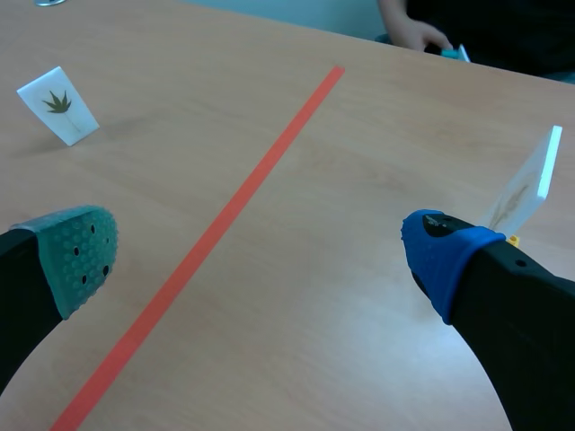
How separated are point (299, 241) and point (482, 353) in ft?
0.978

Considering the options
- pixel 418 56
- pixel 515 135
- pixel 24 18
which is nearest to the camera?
pixel 515 135

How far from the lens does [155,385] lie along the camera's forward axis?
0.304 m

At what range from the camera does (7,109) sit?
0.532 meters

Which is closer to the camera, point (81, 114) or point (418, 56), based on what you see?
point (81, 114)

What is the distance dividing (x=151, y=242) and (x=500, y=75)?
1.796 feet

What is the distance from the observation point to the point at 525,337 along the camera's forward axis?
7.0 cm

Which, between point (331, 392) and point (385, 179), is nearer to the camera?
point (331, 392)

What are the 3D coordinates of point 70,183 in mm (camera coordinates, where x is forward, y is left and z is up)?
(440, 282, 38)

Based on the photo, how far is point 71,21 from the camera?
2.235 ft

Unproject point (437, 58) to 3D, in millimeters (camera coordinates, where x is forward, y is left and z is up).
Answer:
(556, -231, 248)

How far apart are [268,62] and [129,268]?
1.267 ft

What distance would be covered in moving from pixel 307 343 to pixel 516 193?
21.2cm

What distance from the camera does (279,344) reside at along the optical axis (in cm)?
32.0

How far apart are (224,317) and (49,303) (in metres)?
0.260

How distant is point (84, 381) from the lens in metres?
0.307

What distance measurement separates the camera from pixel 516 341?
72mm

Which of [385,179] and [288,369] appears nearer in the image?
[288,369]

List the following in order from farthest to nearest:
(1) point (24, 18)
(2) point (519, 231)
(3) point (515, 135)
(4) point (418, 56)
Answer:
(1) point (24, 18), (4) point (418, 56), (3) point (515, 135), (2) point (519, 231)

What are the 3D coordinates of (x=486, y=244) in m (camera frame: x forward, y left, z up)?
(0.084, -0.046, -0.007)

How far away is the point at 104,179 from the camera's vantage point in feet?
1.448

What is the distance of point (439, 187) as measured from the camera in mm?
414

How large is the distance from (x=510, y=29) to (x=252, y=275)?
0.680 m
